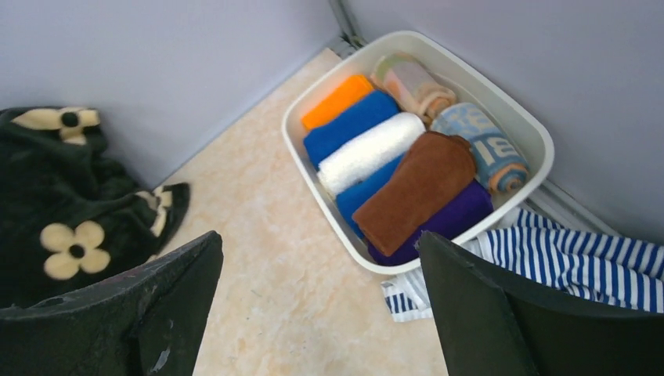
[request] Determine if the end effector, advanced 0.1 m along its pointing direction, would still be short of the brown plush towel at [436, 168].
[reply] Yes.
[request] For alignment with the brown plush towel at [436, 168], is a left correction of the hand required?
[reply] No.
